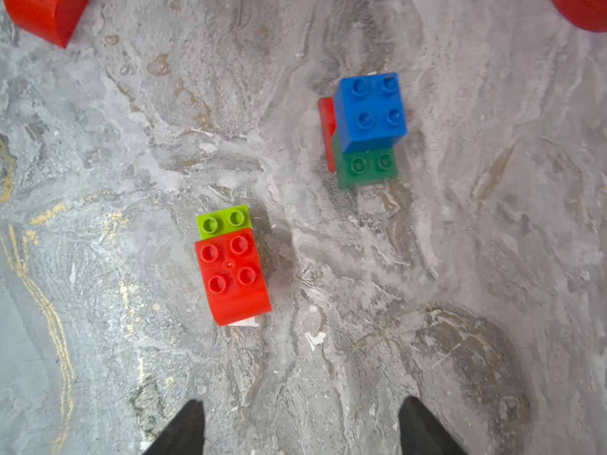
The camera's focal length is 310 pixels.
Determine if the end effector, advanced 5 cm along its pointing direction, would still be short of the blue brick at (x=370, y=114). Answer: yes
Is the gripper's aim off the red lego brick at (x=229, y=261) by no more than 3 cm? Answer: no
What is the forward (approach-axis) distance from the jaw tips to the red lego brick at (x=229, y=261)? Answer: about 0.084 m
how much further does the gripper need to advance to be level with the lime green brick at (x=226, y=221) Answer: about 0.107 m
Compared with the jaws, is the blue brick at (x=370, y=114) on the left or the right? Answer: right
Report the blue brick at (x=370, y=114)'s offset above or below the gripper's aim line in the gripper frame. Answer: up 0.072 m
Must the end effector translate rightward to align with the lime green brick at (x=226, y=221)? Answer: no
